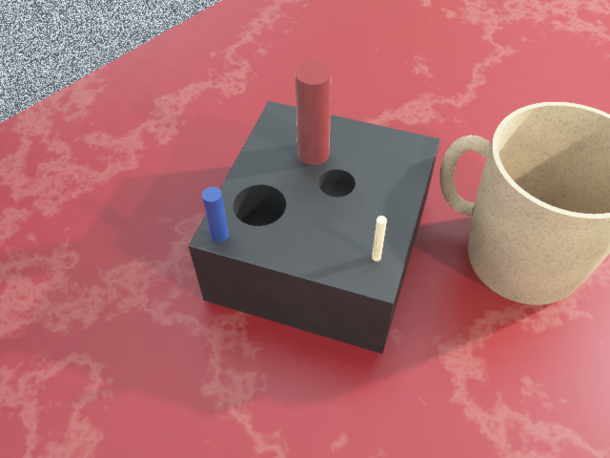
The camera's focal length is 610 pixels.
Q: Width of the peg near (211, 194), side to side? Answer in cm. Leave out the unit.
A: 1.1
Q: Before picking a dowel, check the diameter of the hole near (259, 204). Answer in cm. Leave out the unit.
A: 3.5
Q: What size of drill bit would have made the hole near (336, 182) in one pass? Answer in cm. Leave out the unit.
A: 2.5
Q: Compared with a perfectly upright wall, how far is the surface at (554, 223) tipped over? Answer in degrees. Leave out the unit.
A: 0
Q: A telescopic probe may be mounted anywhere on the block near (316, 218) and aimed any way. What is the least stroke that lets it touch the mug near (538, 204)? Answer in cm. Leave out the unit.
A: 0.5
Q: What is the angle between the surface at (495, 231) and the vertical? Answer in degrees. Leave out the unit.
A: 2
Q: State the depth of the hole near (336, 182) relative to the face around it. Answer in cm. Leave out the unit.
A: 1.5
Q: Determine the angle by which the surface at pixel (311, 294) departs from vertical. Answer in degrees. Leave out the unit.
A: 0
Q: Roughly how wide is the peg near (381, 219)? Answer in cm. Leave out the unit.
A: 0.5
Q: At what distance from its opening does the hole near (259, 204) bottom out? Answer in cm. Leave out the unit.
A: 3.0
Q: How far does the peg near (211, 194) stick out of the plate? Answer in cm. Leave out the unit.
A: 3.9
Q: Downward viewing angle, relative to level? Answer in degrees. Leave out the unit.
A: 53
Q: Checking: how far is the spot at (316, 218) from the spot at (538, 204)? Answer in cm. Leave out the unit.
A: 13.1
